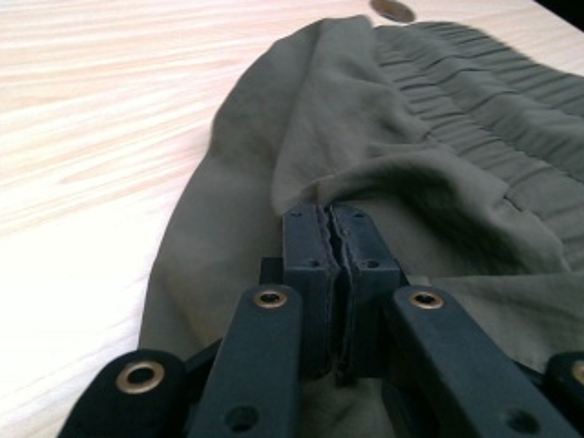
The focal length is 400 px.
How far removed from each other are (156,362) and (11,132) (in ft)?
0.69

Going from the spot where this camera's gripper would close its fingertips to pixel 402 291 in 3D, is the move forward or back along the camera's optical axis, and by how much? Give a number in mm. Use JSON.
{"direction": "back", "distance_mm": 36}

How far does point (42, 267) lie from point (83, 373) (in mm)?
52

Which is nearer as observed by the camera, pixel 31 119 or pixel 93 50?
pixel 31 119

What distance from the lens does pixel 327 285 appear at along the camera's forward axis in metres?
0.08

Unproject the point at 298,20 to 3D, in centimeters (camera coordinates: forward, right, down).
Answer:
(35.2, 0.6, -17.6)

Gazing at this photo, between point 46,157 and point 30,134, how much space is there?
2.0cm

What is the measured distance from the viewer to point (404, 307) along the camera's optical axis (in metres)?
0.07

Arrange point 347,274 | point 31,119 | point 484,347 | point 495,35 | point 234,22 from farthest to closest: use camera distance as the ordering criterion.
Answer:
point 495,35 → point 234,22 → point 31,119 → point 347,274 → point 484,347

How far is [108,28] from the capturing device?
28.5cm

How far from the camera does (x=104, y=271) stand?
0.18 metres

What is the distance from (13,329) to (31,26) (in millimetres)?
218

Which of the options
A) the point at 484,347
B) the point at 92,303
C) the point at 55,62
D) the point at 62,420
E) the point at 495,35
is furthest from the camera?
the point at 495,35

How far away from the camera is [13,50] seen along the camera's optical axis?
249 millimetres

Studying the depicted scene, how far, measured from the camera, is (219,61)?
0.29 metres

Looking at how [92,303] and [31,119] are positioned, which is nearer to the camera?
[92,303]

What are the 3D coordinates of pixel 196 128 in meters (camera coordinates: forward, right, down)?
(0.245, -0.059, -0.056)

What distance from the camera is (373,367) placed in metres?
0.09

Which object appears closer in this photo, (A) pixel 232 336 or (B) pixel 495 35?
(A) pixel 232 336

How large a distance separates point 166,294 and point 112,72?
16.8cm

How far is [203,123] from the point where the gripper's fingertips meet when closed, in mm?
165

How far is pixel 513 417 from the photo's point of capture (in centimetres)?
4.9

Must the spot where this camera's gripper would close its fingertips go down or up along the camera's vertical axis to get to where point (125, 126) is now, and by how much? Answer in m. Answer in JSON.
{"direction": "up", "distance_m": 0.062}

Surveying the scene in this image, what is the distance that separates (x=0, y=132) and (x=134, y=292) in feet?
0.40

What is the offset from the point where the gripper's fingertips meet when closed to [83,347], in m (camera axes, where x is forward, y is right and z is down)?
(0.044, -0.093, 0.044)

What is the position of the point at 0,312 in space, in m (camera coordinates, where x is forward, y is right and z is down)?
(0.158, -0.118, 0.038)

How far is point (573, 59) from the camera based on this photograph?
0.44 m
